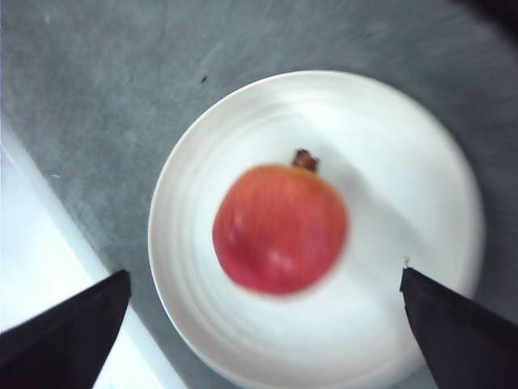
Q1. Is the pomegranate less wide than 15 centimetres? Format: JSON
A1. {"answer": true}

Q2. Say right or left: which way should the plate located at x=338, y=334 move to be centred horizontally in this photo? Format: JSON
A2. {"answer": "left"}

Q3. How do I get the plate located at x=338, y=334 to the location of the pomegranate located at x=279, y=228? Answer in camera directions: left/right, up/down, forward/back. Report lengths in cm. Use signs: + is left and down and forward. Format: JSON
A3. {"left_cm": 3.9, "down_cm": -7.1, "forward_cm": -5.2}

